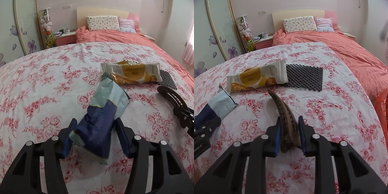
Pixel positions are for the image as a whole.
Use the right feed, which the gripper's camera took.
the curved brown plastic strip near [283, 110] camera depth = 11.6cm
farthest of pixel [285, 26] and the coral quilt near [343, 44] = pixel [285, 26]
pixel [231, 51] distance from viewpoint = 139.9cm
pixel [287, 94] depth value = 16.4cm
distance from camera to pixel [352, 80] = 17.1cm
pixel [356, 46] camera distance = 96.0cm
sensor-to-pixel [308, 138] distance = 7.5cm
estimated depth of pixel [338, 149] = 6.0cm
